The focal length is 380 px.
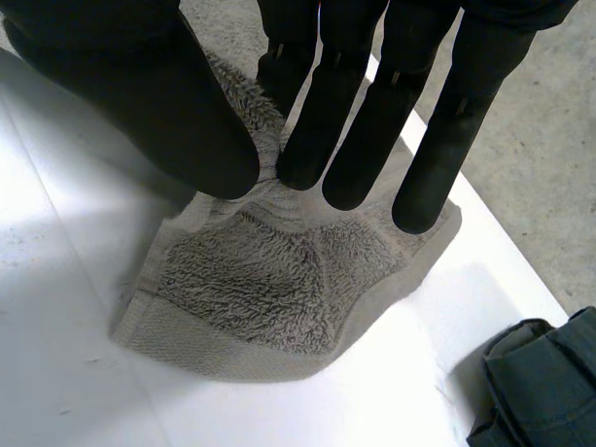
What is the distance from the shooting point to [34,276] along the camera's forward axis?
12.4 centimetres

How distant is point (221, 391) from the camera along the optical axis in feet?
0.472

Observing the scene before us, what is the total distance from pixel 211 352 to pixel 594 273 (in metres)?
0.556

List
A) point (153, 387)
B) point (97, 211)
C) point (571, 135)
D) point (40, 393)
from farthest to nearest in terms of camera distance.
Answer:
1. point (571, 135)
2. point (97, 211)
3. point (153, 387)
4. point (40, 393)

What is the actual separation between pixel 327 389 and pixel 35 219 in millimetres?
139

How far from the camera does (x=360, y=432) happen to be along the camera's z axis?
0.176 metres

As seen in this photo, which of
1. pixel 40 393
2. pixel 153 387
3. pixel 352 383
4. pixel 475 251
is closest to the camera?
pixel 40 393

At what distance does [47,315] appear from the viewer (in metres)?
0.121

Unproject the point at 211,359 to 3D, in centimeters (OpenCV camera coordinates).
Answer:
(-3.2, 5.0, 14.2)

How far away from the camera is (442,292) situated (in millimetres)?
302

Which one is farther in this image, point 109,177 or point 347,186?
point 109,177

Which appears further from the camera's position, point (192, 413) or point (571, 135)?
point (571, 135)

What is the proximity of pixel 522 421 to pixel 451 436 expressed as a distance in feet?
0.125

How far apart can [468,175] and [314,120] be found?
1.656 feet

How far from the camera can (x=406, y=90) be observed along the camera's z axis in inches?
5.02

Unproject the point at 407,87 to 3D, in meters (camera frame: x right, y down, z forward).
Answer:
(0.037, -0.045, 0.127)

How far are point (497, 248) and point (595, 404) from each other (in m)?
0.301

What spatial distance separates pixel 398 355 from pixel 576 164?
0.428m

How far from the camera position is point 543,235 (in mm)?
528

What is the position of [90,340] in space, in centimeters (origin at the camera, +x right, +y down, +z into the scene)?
(-6.8, 3.8, 12.5)

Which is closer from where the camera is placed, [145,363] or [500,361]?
[145,363]

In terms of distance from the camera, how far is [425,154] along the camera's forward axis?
118 millimetres

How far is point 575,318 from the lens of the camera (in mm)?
261
